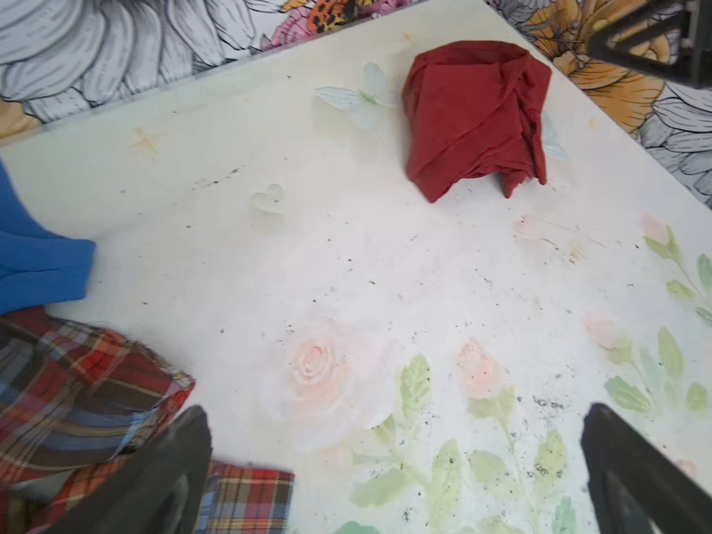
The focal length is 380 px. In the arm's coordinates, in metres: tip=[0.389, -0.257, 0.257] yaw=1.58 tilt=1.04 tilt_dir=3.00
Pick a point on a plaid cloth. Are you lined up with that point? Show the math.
Plaid cloth: at (34, 390)
Spot straight below the gripper: (316, 457)
Gap right in the picture ≈ -0.191 m
Gap up in the picture ≈ 0.036 m
Picture right, in the arm's axes = (cos(yaw), sin(yaw)) = (cos(1.58), sin(1.58)) = (-0.009, 1.000)
Picture up, in the arm's axes = (-sin(yaw), cos(yaw)) = (-1.000, -0.009)
Move = gap right × picture right + gap up × picture up = -0.191 × (-0.009, 1.000) + 0.036 × (-1.000, -0.009) = (-0.034, -0.191) m
Goal = tip + move = (0.389, -0.257) + (-0.034, -0.191) = (0.355, -0.448) m
Distance to move = √((-0.034)² + (-0.191)²) = 0.194 m
Lined up (within 0.02 m)? 0.194 ≥ 0.02, so no
